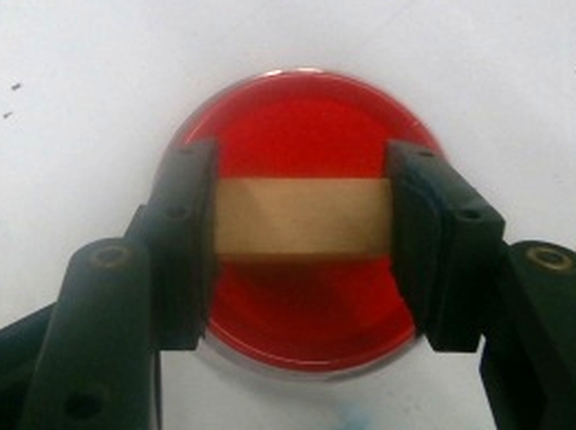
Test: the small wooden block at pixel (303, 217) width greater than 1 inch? No.
